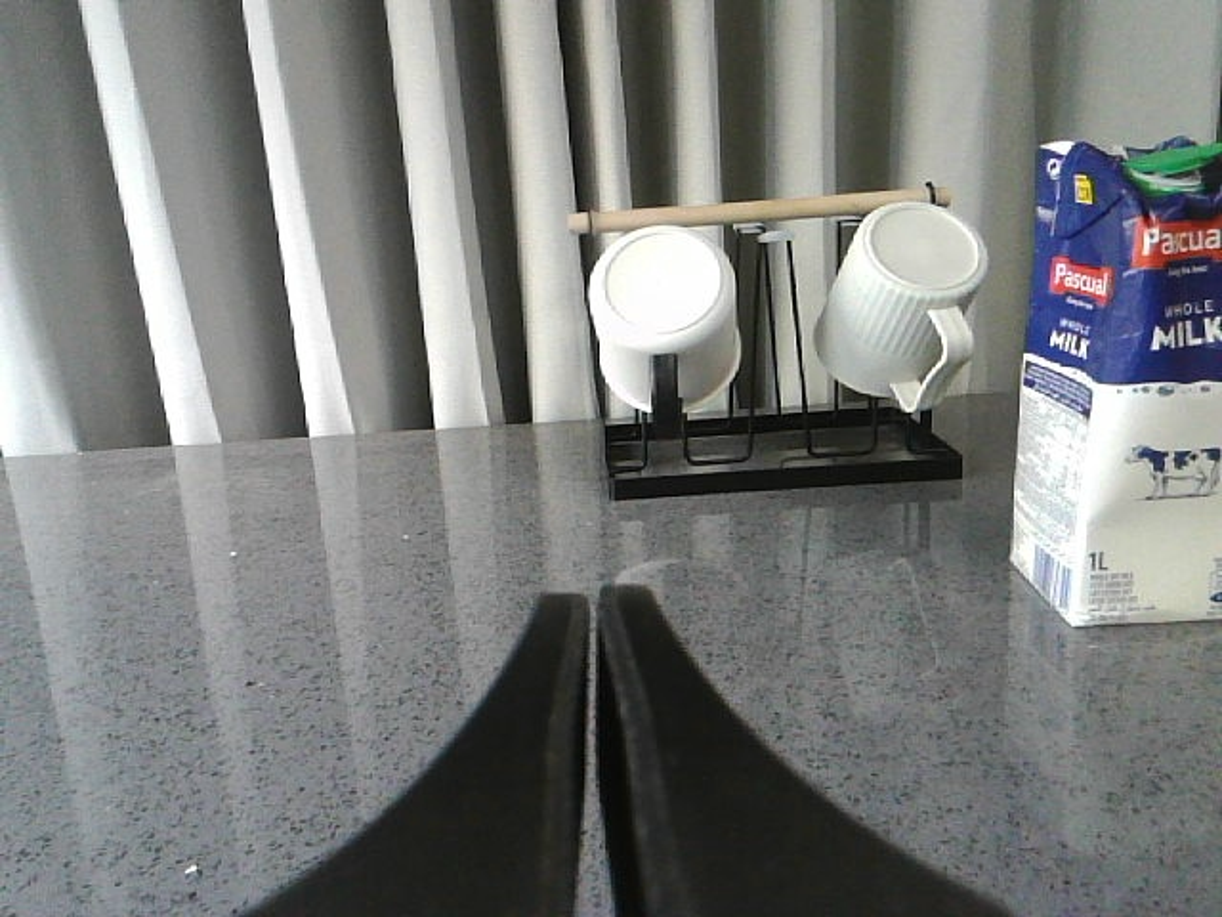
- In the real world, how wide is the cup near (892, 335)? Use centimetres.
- 8.3 cm
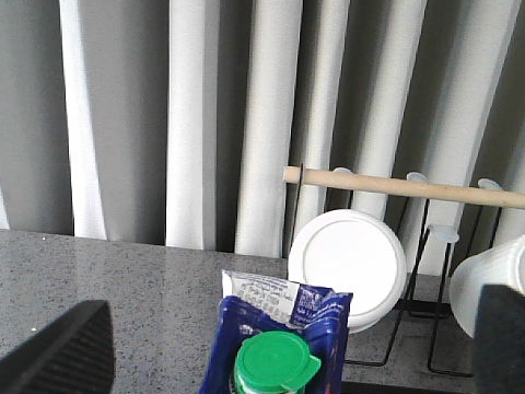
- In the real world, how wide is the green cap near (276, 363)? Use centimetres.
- 3.4 cm
